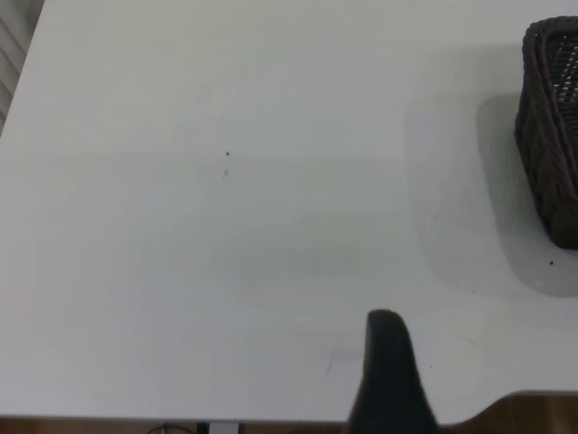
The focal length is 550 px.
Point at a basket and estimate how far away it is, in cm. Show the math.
Position in the image: (546, 119)
Opposite edges: (546, 20), (546, 230)
Size in pixels = 230 - 20 = 210 px
Physical size ~ 16.7 cm
Depth = focal length * physical size / size in pixels = 550 * 16.7 / 210 = 43.7 cm
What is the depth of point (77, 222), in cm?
48.5
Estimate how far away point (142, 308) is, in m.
0.446
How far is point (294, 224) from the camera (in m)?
0.478
